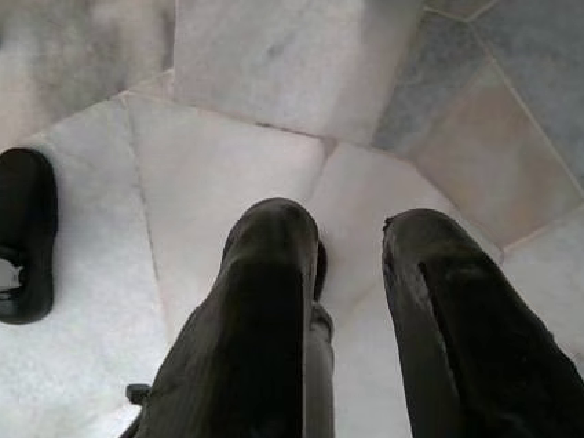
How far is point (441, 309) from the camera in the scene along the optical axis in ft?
0.220

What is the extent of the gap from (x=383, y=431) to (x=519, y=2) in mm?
520

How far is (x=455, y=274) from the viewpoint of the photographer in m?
0.071

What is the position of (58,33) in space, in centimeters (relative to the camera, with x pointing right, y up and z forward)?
(-26.4, 21.0, 63.7)

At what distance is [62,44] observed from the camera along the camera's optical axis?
638 millimetres

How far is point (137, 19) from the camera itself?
2.072 ft

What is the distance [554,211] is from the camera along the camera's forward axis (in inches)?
24.61

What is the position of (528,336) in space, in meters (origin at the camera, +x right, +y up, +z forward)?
(0.027, -0.014, 0.063)

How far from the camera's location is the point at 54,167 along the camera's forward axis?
0.650 metres

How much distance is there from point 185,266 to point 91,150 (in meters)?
0.170

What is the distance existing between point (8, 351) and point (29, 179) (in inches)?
8.07

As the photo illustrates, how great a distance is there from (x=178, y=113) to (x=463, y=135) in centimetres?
32.7

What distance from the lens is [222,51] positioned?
631mm

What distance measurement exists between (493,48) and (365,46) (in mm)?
147

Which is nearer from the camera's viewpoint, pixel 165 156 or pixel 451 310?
pixel 451 310

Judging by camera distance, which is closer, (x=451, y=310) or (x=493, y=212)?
(x=451, y=310)

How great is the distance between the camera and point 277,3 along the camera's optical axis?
2.044 feet

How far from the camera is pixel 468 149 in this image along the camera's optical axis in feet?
2.047

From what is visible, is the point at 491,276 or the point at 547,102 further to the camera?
the point at 547,102

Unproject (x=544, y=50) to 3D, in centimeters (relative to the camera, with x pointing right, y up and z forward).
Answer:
(29.0, 19.3, 61.0)

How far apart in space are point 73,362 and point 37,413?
0.239 feet
